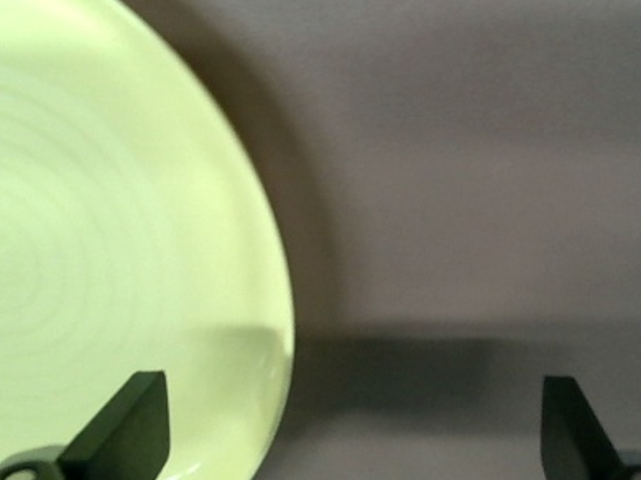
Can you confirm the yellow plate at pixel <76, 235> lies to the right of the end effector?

no

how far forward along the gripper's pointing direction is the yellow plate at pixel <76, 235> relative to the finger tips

about 0.6 centimetres

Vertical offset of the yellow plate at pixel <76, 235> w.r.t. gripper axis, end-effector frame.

up by 4.0 centimetres

